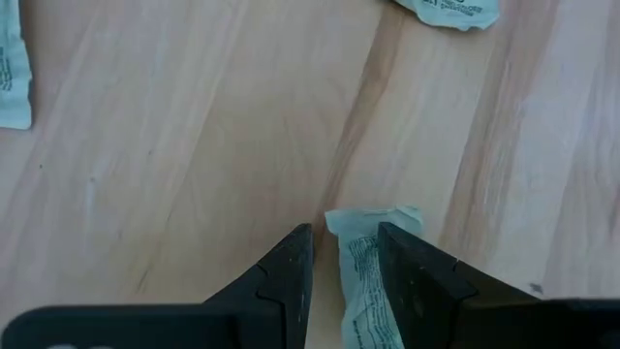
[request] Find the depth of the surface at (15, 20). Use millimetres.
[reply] About 95 millimetres.
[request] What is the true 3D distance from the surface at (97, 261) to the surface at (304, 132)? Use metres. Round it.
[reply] About 0.08 metres.
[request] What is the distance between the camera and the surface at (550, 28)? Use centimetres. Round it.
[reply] About 13 centimetres.
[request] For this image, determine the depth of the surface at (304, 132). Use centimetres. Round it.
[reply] About 11 centimetres.
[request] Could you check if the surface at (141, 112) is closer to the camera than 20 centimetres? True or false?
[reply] True.
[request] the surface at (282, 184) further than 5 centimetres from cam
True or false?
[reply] True.
